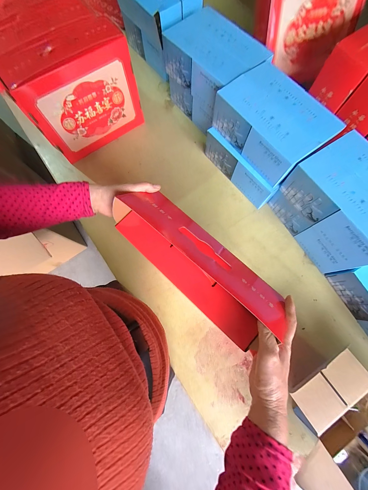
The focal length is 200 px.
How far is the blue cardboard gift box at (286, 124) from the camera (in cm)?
56.6
